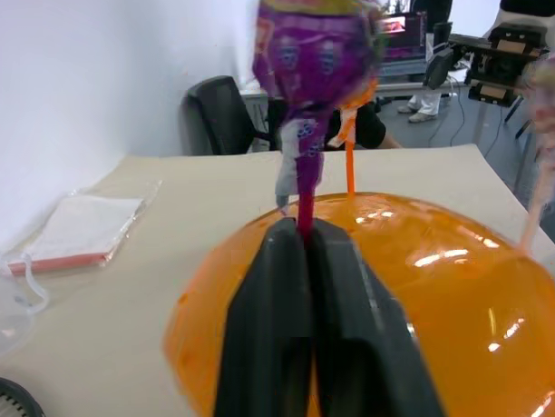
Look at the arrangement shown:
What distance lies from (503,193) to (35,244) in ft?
2.500

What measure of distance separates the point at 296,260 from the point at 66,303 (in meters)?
0.478

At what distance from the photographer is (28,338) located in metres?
0.404

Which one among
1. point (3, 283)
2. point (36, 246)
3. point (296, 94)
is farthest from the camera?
point (36, 246)

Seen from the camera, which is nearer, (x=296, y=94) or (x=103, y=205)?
(x=296, y=94)

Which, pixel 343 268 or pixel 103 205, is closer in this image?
pixel 343 268

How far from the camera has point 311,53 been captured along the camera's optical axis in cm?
9.6

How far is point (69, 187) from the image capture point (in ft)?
2.254

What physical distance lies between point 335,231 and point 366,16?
62 mm

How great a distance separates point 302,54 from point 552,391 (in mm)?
141

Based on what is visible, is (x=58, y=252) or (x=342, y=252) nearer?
(x=342, y=252)

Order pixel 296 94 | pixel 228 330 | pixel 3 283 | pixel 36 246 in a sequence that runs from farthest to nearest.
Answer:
pixel 36 246, pixel 3 283, pixel 296 94, pixel 228 330

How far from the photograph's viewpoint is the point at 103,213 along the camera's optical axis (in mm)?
644

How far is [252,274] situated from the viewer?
0.071 metres

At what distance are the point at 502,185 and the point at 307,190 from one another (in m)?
0.614

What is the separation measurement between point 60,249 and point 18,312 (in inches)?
6.03

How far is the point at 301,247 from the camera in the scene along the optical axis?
78 mm

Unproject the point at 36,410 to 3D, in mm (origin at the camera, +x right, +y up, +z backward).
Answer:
(-214, -179, -310)

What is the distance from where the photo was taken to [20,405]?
316 mm

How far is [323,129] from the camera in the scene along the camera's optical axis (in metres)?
0.100

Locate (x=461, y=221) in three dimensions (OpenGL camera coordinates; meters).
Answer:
(0.088, -0.006, -0.171)

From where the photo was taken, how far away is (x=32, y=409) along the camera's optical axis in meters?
0.310

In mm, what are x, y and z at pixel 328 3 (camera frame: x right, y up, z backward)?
(14, 58, -99)
